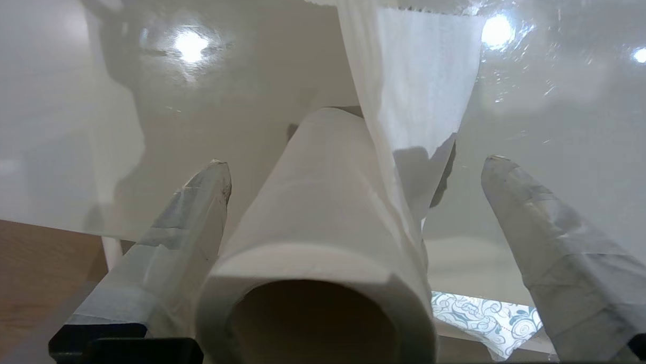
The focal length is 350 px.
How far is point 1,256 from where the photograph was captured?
3.483ft

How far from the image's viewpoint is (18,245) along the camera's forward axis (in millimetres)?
1046

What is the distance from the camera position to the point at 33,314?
1.106 meters

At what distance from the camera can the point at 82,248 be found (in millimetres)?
1034

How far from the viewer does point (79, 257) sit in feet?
3.432

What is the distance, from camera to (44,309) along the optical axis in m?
1.103

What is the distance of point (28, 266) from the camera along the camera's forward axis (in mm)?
1068
